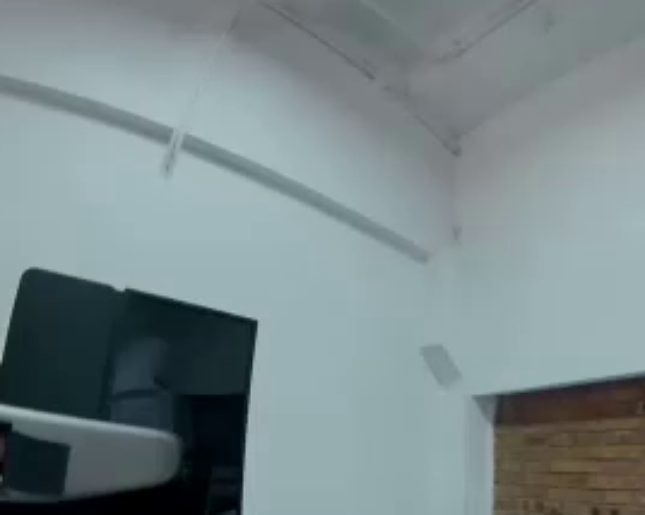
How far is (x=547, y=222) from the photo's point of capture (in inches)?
59.65

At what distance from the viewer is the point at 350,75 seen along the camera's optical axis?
2043 millimetres

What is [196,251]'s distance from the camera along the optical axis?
1.283 metres

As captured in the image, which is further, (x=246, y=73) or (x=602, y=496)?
(x=246, y=73)

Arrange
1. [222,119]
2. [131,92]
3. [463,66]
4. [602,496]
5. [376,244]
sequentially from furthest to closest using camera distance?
1. [463,66]
2. [376,244]
3. [222,119]
4. [131,92]
5. [602,496]

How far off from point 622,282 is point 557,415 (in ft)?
2.042

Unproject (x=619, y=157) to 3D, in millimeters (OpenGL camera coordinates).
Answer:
(1229, 531, -1315)

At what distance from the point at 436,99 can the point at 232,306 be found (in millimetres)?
1774

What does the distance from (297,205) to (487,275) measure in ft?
3.151

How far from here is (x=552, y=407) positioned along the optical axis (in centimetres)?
125.9

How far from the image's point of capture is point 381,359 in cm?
149.7

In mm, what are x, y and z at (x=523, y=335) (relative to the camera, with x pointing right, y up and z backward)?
(862, -298, -1389)

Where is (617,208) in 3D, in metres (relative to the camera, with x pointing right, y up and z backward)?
(1.166, 0.288, -1.240)

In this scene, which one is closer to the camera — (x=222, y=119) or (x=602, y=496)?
(x=602, y=496)

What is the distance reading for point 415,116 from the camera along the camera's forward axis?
2250mm

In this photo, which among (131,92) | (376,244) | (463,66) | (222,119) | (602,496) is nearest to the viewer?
(602,496)

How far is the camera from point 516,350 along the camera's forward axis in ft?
4.557

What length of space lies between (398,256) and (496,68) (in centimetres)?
123.6

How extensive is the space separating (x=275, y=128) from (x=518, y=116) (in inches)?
53.71

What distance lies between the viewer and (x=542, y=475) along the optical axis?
3.756 ft

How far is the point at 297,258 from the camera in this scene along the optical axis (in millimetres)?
1482

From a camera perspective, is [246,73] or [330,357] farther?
[246,73]

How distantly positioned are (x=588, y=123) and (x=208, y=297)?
1.842 metres
